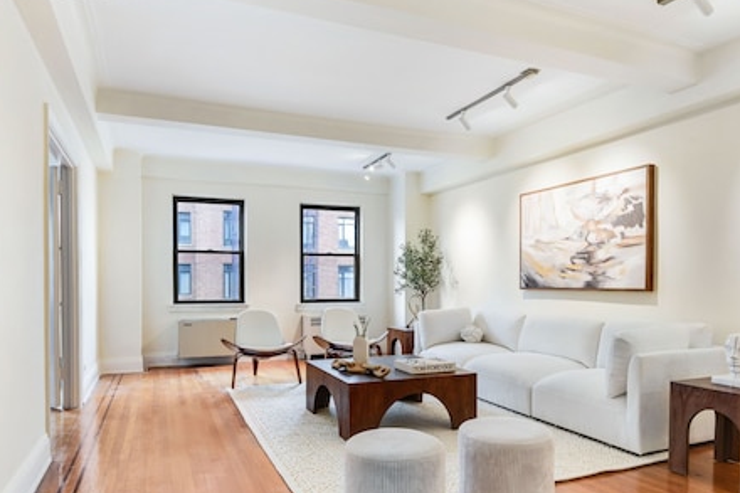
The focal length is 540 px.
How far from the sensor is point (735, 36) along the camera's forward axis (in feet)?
12.2

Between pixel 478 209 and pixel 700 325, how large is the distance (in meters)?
3.12

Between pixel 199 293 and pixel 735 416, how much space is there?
604 cm

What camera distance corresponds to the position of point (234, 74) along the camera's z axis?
4204 mm

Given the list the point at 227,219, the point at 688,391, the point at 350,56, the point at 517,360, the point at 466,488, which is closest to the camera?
the point at 466,488

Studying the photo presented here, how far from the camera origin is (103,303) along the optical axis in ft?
20.4

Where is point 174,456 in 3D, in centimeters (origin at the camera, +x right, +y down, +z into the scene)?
(-124, 133, 326)

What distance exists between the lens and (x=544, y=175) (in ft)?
18.4

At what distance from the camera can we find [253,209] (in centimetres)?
737

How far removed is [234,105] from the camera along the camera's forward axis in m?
4.92

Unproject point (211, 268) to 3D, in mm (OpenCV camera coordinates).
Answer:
(-2170, 308, 7210)

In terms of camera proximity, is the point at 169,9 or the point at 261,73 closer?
the point at 169,9

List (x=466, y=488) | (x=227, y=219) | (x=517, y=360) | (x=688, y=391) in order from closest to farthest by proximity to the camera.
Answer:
(x=466, y=488)
(x=688, y=391)
(x=517, y=360)
(x=227, y=219)

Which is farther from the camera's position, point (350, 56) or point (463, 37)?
point (350, 56)

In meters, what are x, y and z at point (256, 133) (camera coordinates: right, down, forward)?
(-1.08, -1.05, 5.10)

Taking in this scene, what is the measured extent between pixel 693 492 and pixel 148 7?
13.2ft

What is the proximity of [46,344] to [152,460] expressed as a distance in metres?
0.98

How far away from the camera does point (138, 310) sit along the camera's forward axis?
637 cm

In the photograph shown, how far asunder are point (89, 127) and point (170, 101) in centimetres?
70

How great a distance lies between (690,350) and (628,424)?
623mm

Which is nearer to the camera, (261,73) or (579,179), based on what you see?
(261,73)

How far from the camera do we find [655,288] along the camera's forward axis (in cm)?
437

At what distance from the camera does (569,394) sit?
3.81 m
